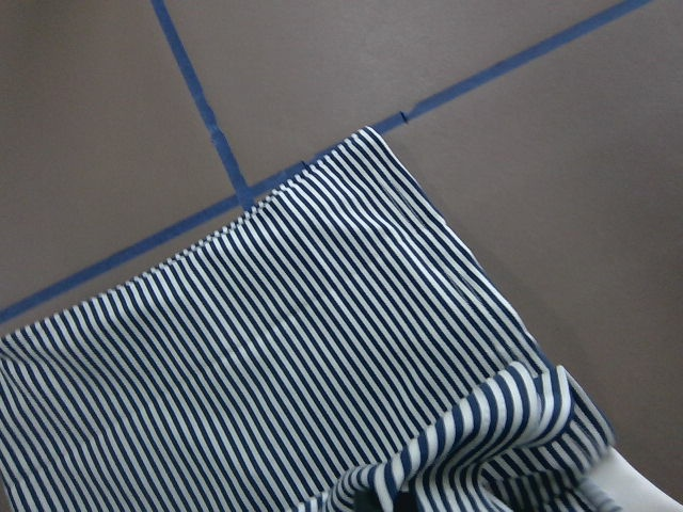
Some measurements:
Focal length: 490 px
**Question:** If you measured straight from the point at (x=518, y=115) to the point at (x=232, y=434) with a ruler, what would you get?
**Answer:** 279 mm

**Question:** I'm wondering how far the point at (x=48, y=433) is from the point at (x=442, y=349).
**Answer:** 257 mm

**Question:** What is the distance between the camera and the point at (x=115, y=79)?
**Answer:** 393 mm

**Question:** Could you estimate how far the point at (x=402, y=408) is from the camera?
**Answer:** 289 mm

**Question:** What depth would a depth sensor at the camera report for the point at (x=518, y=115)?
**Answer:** 337 mm

